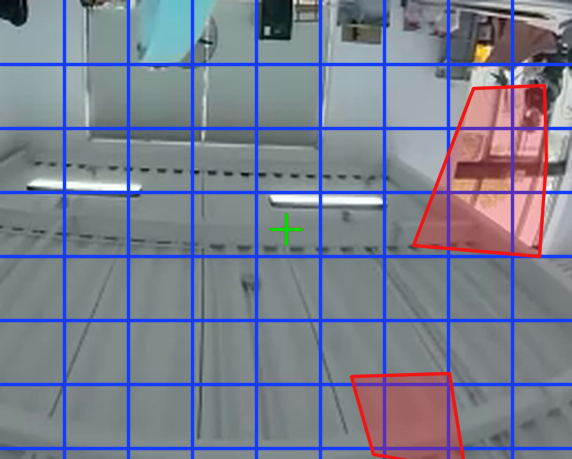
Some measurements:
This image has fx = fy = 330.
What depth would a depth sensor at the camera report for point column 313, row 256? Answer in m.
3.13
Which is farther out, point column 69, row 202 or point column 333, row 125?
point column 333, row 125
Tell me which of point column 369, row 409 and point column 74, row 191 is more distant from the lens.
point column 74, row 191
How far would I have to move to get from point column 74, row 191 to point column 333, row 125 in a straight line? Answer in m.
3.54
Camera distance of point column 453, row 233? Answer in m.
3.57
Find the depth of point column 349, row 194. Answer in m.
4.56
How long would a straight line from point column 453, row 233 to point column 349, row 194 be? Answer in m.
1.43
